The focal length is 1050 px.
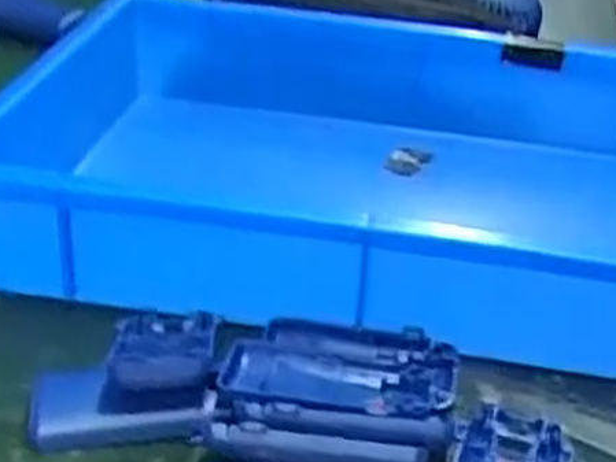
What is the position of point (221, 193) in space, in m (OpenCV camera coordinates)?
(-0.061, -0.026, 0.748)

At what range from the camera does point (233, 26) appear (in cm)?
73.0

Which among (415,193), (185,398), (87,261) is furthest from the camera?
(415,193)

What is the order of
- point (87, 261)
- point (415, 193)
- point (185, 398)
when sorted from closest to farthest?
point (185, 398), point (87, 261), point (415, 193)

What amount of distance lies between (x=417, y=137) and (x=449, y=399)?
1.015 feet

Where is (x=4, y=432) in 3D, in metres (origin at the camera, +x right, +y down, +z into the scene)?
(-0.137, 0.092, 0.485)

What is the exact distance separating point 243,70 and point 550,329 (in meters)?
0.331

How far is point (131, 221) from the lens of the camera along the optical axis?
0.501 m

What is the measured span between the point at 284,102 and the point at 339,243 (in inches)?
11.24

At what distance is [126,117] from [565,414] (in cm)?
40.4

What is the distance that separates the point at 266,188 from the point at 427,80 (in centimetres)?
13.6

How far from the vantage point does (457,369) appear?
499 mm

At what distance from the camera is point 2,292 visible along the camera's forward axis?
0.553 m

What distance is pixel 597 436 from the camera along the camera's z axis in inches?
19.01

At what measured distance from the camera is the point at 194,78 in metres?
0.745

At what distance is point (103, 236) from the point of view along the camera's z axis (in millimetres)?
512

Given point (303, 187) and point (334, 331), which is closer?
point (334, 331)

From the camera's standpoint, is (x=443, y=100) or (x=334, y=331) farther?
(x=443, y=100)

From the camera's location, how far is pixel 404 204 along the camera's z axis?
0.724 metres

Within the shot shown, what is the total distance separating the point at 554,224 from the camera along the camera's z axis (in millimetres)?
757

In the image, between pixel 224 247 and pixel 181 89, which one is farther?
pixel 181 89

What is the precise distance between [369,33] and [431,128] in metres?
0.079

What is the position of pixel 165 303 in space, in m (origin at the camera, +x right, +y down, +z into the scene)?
(-0.071, 0.036, 0.528)
